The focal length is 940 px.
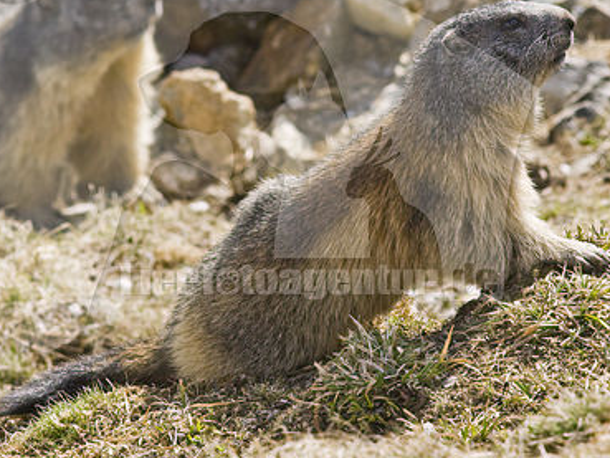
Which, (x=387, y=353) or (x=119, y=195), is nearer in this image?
(x=387, y=353)

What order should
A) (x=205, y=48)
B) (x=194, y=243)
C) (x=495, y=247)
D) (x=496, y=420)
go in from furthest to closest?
(x=205, y=48) > (x=194, y=243) > (x=495, y=247) > (x=496, y=420)

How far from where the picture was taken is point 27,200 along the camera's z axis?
28.5 ft

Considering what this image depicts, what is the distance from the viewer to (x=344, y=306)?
5027mm

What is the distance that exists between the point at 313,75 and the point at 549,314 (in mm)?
5432

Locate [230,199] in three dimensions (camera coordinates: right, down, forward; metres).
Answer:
(-0.70, -0.28, 8.75)

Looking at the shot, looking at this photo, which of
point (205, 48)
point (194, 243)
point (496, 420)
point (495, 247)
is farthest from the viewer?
point (205, 48)

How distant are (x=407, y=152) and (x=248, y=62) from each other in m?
5.09

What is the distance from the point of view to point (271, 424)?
4.40 meters

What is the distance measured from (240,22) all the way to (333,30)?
1.09 metres

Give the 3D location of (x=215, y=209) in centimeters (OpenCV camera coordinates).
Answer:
(-83, -18, 868)

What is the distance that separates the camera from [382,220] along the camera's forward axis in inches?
196

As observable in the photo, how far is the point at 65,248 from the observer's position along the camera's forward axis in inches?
321

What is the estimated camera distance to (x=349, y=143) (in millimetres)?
5379

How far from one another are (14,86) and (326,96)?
120 inches

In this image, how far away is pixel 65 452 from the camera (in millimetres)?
4586

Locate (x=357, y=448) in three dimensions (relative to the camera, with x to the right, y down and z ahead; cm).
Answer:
(21, 87, 381)

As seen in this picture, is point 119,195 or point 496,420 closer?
point 496,420

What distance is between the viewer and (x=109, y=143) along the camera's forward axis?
910 cm

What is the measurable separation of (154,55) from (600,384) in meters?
6.22

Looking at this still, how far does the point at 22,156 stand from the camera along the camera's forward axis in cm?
863

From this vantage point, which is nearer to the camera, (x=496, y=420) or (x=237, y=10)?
(x=496, y=420)

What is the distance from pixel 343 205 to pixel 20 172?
4.65 m
